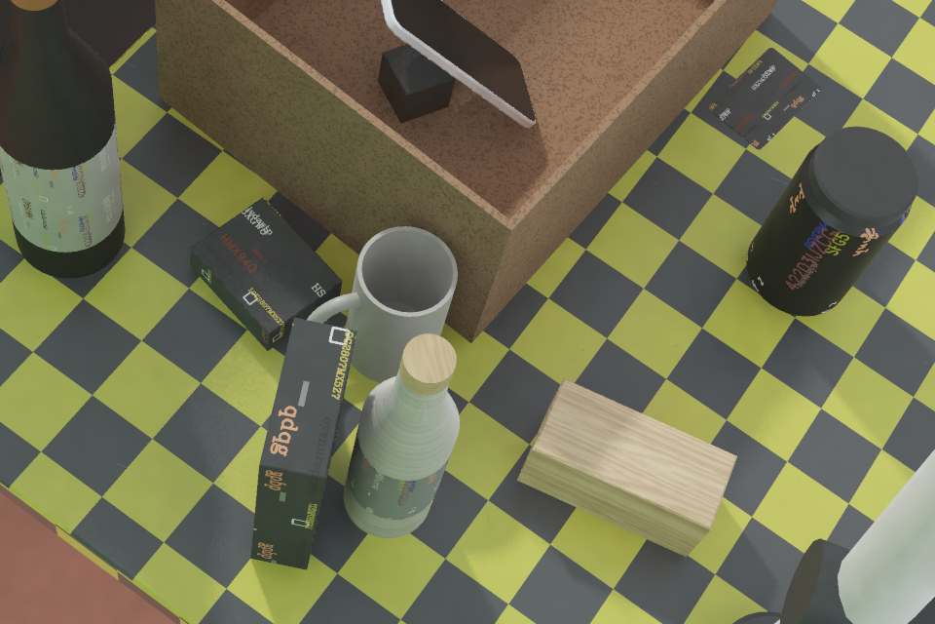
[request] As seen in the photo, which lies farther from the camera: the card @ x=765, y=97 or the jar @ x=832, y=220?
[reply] The card.
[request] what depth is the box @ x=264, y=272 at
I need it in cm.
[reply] Around 113.8 cm.
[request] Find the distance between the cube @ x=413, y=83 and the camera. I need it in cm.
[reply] Around 120.6 cm.
